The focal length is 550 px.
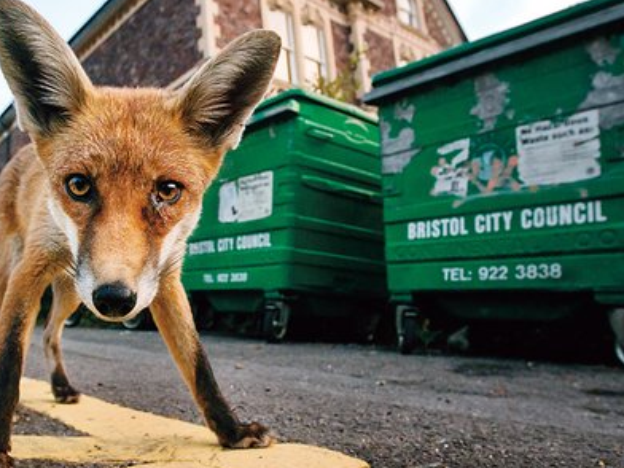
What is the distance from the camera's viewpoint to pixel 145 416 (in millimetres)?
2122

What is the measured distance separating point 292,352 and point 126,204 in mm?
3695

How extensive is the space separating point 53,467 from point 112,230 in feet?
2.19

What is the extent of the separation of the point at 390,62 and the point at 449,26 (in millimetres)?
4853

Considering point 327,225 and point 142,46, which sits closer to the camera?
point 327,225

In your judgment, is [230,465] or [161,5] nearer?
[230,465]

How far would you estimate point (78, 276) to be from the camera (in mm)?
1296

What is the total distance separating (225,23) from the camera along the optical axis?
462 inches

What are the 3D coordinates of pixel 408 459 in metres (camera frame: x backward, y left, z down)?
(-1.69, -0.28, 0.67)

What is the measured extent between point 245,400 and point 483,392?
139 cm

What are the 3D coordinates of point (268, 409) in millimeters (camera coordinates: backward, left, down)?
(-2368, 193, 758)

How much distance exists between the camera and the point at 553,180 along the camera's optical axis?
13.7 ft

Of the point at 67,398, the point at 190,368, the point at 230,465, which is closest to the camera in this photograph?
the point at 230,465

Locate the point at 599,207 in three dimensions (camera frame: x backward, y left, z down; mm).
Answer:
(-4010, -1958, -183)

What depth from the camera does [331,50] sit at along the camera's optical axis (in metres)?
14.4

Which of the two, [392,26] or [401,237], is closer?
[401,237]

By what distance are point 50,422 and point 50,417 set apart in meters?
0.08

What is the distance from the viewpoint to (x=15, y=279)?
158 cm

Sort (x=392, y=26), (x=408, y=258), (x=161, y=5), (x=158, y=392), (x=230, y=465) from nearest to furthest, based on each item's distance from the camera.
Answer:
(x=230, y=465)
(x=158, y=392)
(x=408, y=258)
(x=161, y=5)
(x=392, y=26)

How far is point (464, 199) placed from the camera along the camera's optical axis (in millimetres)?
4562

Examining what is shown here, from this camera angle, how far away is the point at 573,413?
2.71 metres

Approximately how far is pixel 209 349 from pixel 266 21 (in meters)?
9.92

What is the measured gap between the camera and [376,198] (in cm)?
648
